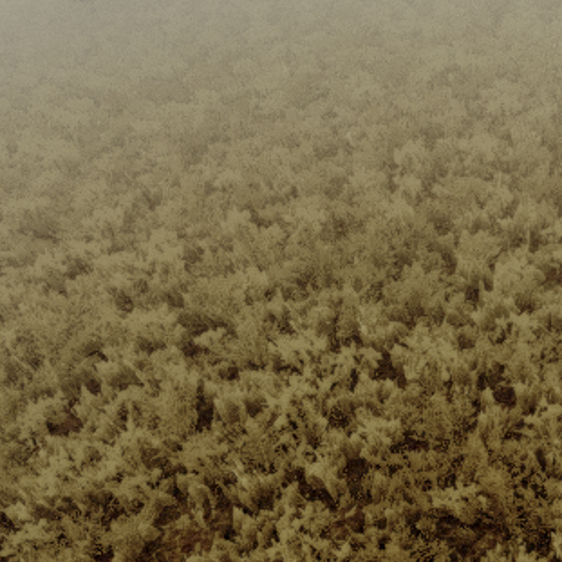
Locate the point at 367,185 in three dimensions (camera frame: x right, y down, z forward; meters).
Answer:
(1.35, -1.44, 8.60)

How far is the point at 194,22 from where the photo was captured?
19.4 metres

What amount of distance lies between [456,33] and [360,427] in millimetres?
11214

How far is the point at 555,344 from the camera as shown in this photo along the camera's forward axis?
5133mm

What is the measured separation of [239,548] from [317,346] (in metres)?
1.94

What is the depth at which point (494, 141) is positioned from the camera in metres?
7.90

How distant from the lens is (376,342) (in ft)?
19.7

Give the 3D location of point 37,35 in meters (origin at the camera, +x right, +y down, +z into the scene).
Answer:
(-8.57, -9.00, 23.36)

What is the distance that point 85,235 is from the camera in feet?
31.6

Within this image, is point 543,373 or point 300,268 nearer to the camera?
point 543,373

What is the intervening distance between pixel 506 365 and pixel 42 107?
12947mm

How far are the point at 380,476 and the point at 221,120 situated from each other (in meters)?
8.74

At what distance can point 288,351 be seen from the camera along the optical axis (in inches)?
231

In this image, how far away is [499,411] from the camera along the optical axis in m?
4.72

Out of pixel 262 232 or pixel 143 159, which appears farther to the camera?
pixel 143 159

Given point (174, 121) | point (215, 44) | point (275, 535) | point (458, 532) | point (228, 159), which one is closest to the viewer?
point (458, 532)

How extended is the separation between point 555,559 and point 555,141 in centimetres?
631

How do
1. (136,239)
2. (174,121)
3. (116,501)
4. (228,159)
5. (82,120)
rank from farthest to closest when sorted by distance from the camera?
(82,120), (174,121), (228,159), (136,239), (116,501)

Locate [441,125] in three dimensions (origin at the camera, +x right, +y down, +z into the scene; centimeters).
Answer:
(282, -270, 966)

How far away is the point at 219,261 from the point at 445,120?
15.4 ft

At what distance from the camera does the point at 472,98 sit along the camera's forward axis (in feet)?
33.7

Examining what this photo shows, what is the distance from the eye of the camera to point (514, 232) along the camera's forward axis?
22.8ft

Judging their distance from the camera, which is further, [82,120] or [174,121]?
[82,120]
